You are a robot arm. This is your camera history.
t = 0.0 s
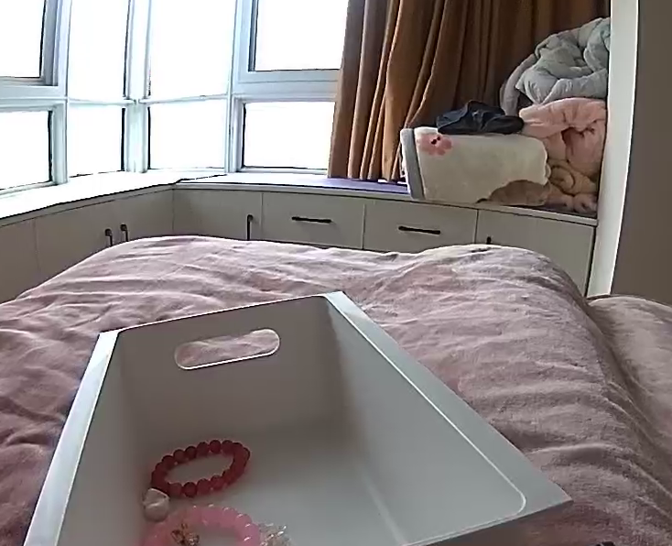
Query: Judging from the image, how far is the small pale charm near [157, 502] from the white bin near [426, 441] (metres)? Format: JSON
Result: {"estimate_m": 0.19}
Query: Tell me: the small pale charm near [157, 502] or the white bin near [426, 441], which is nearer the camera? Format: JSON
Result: {"estimate": "white bin"}
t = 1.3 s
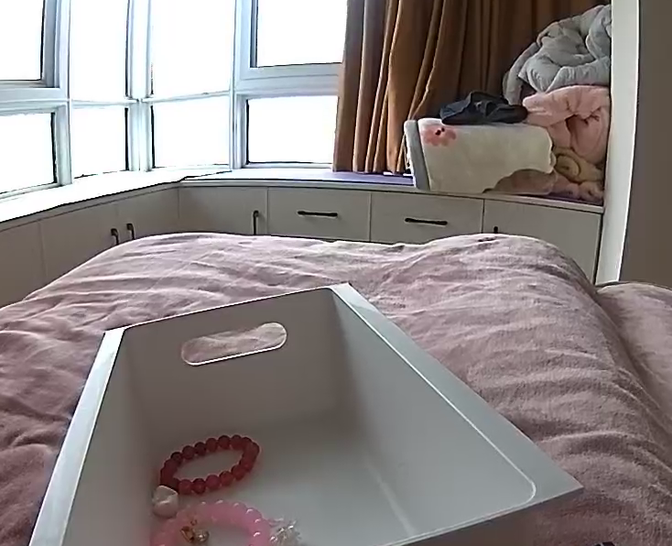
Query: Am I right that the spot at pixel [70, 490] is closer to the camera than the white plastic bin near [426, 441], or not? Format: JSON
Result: {"estimate": true}
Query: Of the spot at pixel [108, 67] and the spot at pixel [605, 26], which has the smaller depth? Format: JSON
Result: {"estimate": "spot at pixel [605, 26]"}
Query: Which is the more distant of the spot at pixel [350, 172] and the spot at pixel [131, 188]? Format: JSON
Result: {"estimate": "spot at pixel [350, 172]"}
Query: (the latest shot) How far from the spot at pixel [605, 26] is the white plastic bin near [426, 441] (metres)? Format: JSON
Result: {"estimate_m": 1.85}
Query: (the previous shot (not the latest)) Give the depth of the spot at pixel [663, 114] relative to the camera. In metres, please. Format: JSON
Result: {"estimate_m": 1.20}
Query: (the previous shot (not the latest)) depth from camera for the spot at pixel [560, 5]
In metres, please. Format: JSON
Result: {"estimate_m": 1.98}
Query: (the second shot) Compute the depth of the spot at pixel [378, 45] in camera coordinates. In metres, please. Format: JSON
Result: {"estimate_m": 2.14}
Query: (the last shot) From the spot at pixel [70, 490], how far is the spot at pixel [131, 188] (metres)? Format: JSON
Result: {"estimate_m": 1.71}
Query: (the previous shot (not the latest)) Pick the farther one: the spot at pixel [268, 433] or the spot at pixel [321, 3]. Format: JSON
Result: {"estimate": "spot at pixel [321, 3]"}
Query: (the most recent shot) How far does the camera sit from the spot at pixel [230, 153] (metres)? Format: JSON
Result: {"estimate_m": 2.56}
